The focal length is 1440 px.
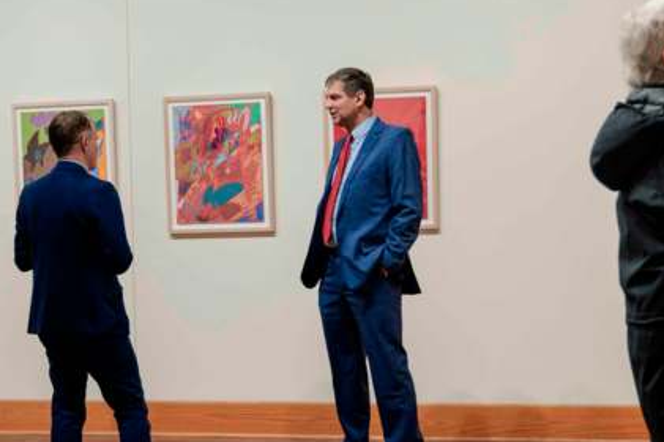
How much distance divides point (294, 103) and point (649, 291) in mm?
5153

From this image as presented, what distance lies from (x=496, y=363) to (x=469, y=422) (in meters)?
0.36

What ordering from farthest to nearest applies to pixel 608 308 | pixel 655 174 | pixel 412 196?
pixel 608 308 → pixel 412 196 → pixel 655 174

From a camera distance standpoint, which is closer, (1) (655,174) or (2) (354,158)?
(1) (655,174)

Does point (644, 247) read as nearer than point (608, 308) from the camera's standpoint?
Yes

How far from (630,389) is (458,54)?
81.5 inches

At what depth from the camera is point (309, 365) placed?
8325 millimetres

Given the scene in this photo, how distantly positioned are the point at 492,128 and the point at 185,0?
1.92m

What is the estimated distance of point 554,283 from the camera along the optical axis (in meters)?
8.08

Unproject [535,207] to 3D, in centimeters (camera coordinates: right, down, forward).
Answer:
(112, -7, 808)

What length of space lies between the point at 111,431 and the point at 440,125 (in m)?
2.64

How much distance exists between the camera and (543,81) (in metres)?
8.06

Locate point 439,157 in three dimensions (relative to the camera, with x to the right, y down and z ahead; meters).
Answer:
(0.60, -0.36, 8.15)

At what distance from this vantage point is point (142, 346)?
847 cm

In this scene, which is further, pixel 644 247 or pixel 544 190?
pixel 544 190

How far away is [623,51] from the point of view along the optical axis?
11.4ft

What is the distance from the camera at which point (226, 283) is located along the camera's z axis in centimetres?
840

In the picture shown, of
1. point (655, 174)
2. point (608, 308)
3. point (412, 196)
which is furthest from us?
point (608, 308)

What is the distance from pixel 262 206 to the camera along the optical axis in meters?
8.32

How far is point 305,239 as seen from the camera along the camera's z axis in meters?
8.29

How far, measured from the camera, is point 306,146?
27.2ft

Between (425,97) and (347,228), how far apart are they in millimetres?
1761

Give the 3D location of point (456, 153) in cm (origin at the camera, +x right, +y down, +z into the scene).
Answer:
(69, -37, 814)
